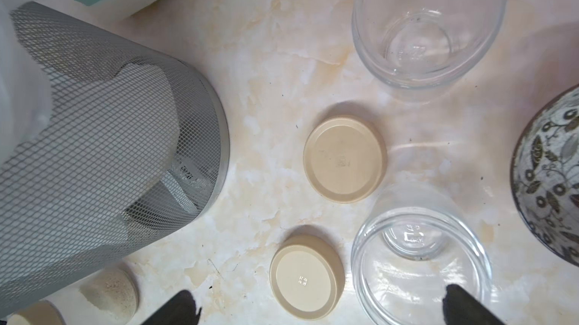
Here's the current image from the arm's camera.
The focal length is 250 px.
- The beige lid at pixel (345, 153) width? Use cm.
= 8.2
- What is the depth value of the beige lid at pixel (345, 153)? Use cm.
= 25.1
